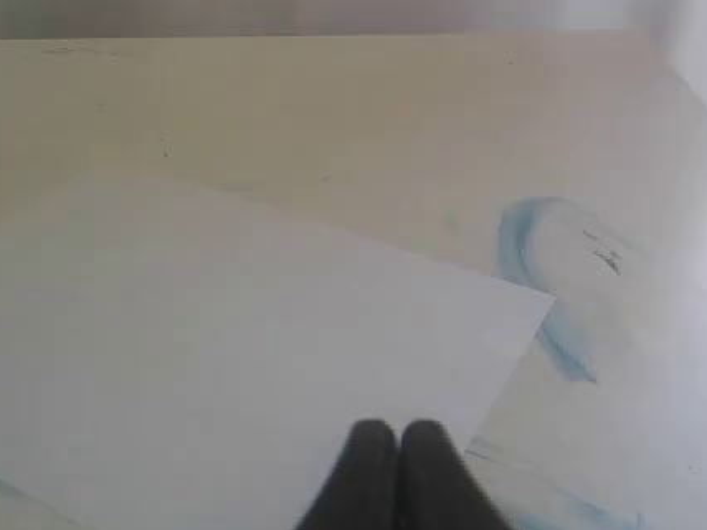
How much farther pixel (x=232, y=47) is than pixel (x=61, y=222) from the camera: 22.0 centimeters.
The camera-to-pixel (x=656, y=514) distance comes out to 29.8 centimeters.
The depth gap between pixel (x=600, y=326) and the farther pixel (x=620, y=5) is 37.7 centimeters.
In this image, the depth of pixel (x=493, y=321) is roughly 39.0 centimeters.
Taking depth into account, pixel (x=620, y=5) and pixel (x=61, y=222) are 55.4 centimeters apart.
